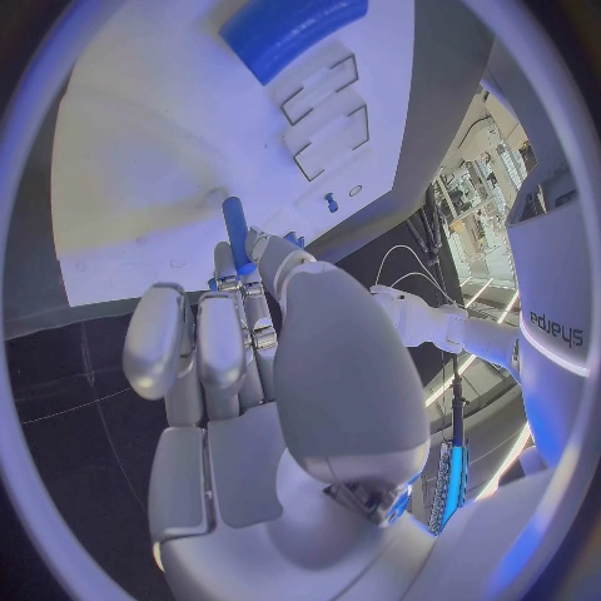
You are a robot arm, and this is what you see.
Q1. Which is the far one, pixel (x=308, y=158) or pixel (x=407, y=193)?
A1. Pixel (x=407, y=193) is the farther one.

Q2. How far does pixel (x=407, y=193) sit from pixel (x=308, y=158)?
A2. 0.367 m

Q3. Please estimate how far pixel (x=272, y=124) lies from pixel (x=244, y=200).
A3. Roughly 0.074 m in a straight line.

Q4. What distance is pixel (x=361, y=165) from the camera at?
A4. Depth: 0.180 m.

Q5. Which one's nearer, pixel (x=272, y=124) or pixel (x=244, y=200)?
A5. Looks like pixel (x=272, y=124).

